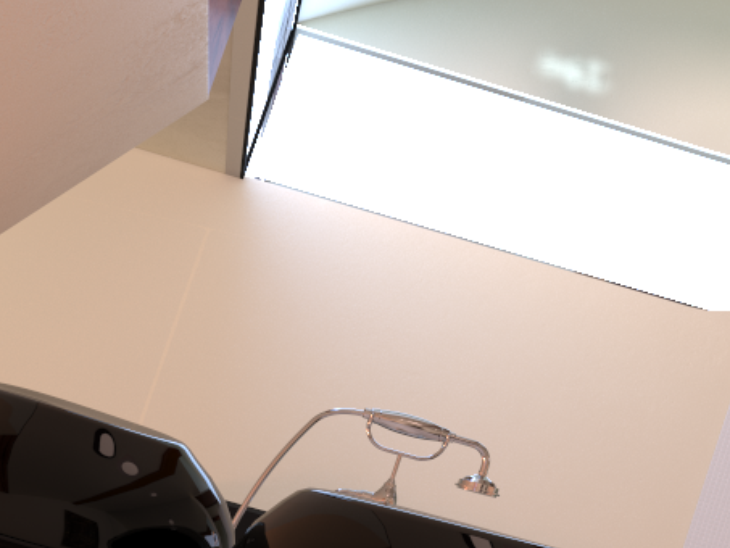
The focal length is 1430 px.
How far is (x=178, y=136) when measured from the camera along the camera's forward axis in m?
4.95

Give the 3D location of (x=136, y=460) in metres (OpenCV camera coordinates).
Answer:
(-0.06, 0.05, 0.39)

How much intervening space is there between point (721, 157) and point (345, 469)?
1.88 meters

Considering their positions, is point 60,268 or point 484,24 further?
point 484,24

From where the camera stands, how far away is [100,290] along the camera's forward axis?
5.21 meters

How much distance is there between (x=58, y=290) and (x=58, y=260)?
112 mm

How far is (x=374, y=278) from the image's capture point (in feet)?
17.5

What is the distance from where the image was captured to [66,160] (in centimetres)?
261

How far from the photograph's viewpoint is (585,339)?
538cm

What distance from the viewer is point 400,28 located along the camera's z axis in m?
5.51

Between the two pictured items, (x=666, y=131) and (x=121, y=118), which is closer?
(x=121, y=118)

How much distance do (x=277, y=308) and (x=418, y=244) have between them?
577 millimetres

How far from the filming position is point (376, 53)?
5501mm

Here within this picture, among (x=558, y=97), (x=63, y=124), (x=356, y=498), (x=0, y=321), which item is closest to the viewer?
(x=356, y=498)

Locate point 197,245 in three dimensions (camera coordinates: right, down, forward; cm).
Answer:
(-61, -10, 528)

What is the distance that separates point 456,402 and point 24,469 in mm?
4955

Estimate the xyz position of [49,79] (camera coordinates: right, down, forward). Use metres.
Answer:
(-0.47, -0.28, 2.15)

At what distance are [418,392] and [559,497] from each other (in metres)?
0.66

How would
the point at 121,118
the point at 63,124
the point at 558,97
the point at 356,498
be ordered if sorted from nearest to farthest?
1. the point at 356,498
2. the point at 63,124
3. the point at 121,118
4. the point at 558,97

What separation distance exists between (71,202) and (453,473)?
67.5 inches

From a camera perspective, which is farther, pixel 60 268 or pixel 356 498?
pixel 60 268

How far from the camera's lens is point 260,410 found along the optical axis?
5204mm

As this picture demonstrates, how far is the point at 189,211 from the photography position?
208 inches
